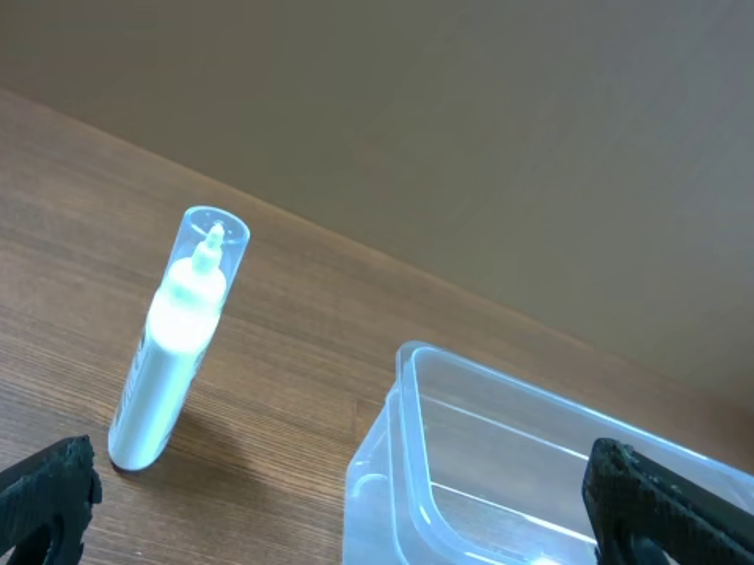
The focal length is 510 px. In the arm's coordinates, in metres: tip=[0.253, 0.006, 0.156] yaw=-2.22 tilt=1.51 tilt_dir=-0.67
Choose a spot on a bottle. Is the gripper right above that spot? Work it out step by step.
Bottle: pixel (211, 242)
Going straight down, the gripper lands: below the image
Error right in the image ≈ -0.045 m
Error up in the image ≈ 0.135 m
Image right, in the arm's axes = (cos(yaw), sin(yaw)) = (cos(-2.22), sin(-2.22)) = (-0.605, -0.797)
Image up, in the arm's axes = (-sin(yaw), cos(yaw)) = (0.797, -0.605)
Move = error right * image right + error up * image up = -0.045 * (-0.605, -0.797) + 0.135 * (0.797, -0.605) = (0.135, -0.046) m
Target = tip + move = (0.253, 0.006) + (0.135, -0.046) = (0.388, -0.040) m
Length of the move = sqrt(0.135^2 + (-0.046)^2) = 0.143 m
Lined up (within 0.02 m)? 0.143 >= 0.02, so no
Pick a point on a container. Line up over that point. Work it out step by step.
Container: pixel (470, 462)
Going straight down, the gripper lands: below the image
Error right in the image ≈ 0.144 m
Error up in the image ≈ 0.152 m
Image right, in the arm's axes = (cos(yaw), sin(yaw)) = (cos(-2.22), sin(-2.22)) = (-0.605, -0.797)
Image up, in the arm's axes = (-sin(yaw), cos(yaw)) = (0.797, -0.605)
Move = error right * image right + error up * image up = 0.144 * (-0.605, -0.797) + 0.152 * (0.797, -0.605) = (0.034, -0.207) m
Target = tip + move = (0.253, 0.006) + (0.034, -0.207) = (0.287, -0.201) m
Length of the move = sqrt(0.034^2 + (-0.207)^2) = 0.210 m
Lined up to begin with (within 0.02 m)? 0.210 >= 0.02, so no
